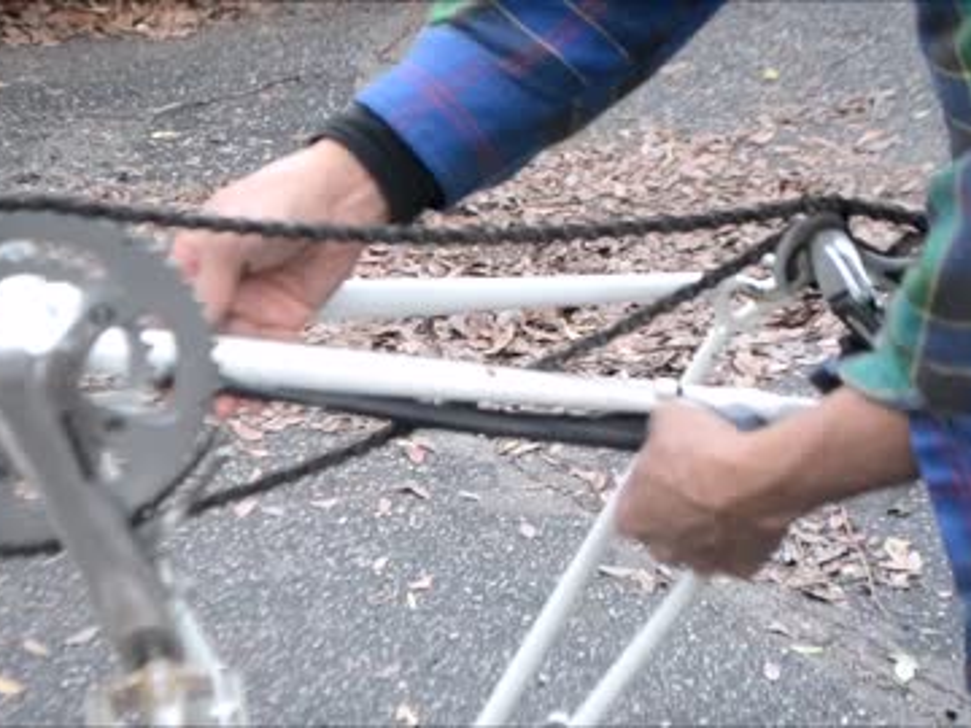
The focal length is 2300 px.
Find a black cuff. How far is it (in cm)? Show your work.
Location: (387, 163)
Endpoints: (341, 114), (430, 208)
Size in the image = √((430 − 341)² + (208 − 114)²) = 129 px
Real size ≈ 7.3 cm
Depth = focal length × real size / size in the image = 2300 × 7.3 / 129 = 130.2 cm
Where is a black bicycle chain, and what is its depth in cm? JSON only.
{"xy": [381, 235], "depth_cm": 115.0}
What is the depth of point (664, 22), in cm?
129.6
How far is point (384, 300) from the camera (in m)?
1.317
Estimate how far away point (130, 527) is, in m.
1.096
